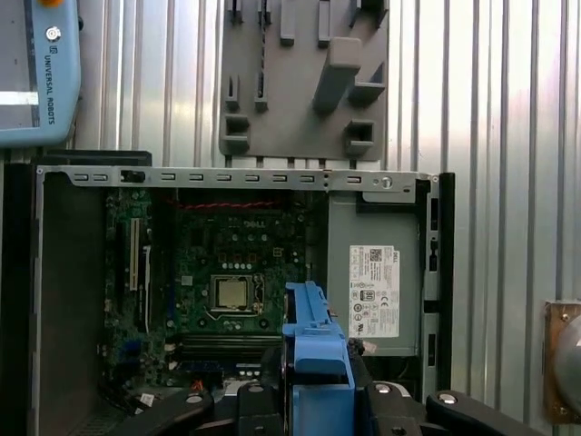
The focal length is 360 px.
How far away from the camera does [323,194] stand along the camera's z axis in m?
0.333

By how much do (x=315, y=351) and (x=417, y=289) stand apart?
0.200m

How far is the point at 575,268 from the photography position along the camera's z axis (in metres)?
0.468

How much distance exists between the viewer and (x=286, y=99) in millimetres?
449

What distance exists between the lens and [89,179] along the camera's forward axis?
0.919 feet

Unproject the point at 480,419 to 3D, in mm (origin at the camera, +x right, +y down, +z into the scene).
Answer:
(52, 53, 96)

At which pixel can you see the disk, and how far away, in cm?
[317, 359], 12.6 cm

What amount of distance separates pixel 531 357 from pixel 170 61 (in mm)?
604

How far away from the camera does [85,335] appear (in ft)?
1.276

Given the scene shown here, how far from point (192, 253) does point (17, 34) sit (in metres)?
0.329

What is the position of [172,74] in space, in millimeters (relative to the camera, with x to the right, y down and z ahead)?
(-149, -186, 452)

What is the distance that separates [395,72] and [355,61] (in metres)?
0.176

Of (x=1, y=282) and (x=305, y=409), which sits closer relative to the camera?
(x=305, y=409)

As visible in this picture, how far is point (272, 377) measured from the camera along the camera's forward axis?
12.5 cm

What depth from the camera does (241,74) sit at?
446 mm

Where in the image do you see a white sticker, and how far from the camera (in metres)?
[376,282], 0.303 metres

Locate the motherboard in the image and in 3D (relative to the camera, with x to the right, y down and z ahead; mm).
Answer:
[226, 272], at (-78, 62, 437)

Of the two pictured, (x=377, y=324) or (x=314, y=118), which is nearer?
(x=377, y=324)

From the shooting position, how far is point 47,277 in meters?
0.296

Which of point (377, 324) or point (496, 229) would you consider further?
point (496, 229)
